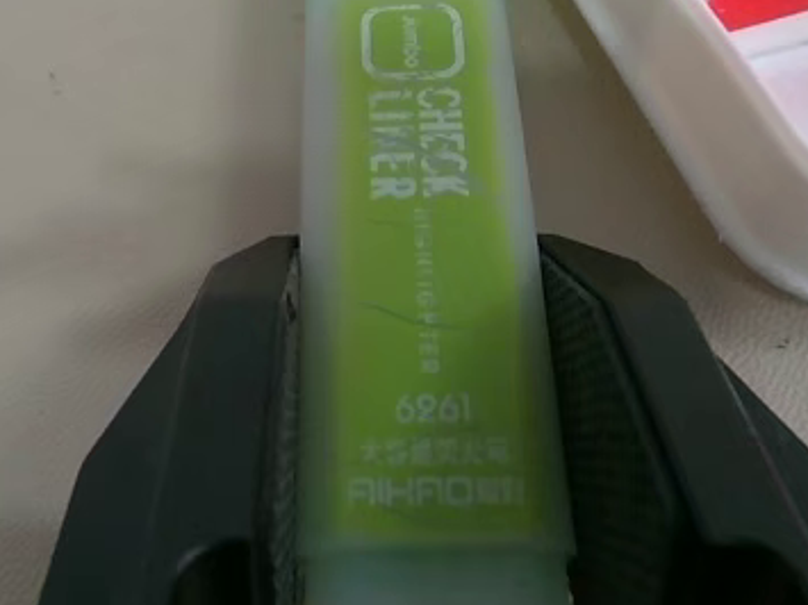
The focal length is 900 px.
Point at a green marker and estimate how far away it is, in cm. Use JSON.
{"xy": [438, 531], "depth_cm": 7.5}
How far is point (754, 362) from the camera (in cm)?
9.6
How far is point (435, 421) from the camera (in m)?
0.079
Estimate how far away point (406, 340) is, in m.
0.082
